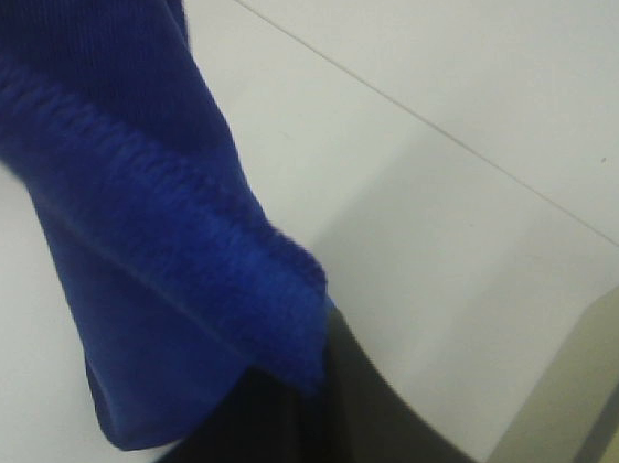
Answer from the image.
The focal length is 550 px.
What's the distance from my viewpoint to the box at 591,405?
Answer: ~15.8 inches
what depth is the point at 617,22 at
Answer: ~28.4 inches
What's the distance from my viewpoint to the point at 416,89?
Answer: ~25.3 inches
Give me the range from the camera to the point at 35,228.
Answer: ~20.8 inches
i need the depth for the point at 366,96
Answer: ~24.9 inches
How long would a straight line from the point at 617,22 to the box at 591,405 be?
Answer: ~21.6 inches
How much farther from the camera is the point at 351,0 than the point at 595,326?
Answer: ~6.0 inches
What depth would a depth sensor at the camera report for the point at 575,43?
Answer: ~27.5 inches
